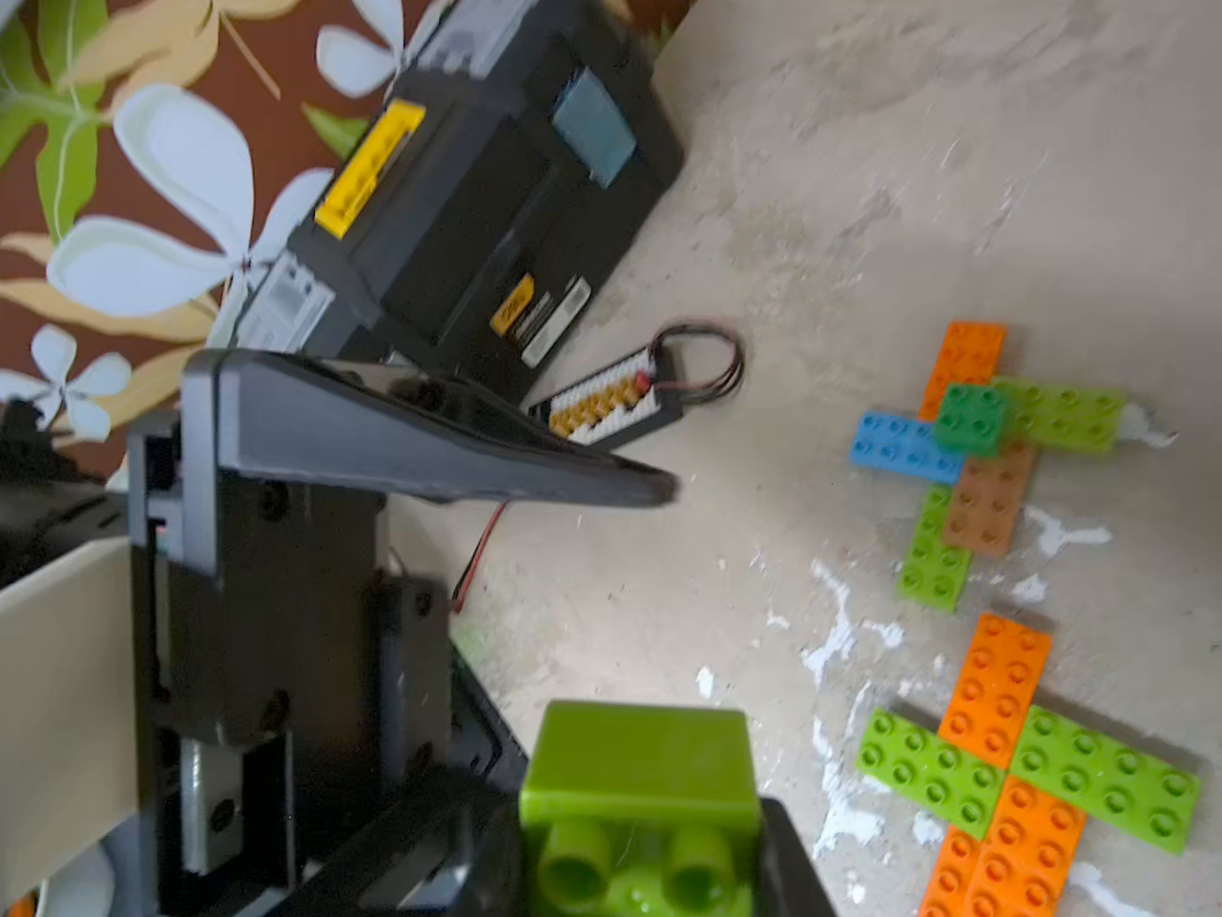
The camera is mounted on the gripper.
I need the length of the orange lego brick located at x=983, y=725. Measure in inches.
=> 2.5 inches
